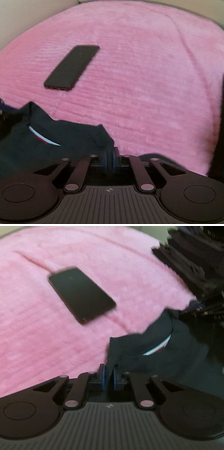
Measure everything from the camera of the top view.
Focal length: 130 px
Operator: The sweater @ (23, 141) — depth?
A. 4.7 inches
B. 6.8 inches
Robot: B.
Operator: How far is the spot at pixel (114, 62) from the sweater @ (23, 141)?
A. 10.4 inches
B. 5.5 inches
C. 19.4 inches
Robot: A.
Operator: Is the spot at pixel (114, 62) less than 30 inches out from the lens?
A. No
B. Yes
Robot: B.
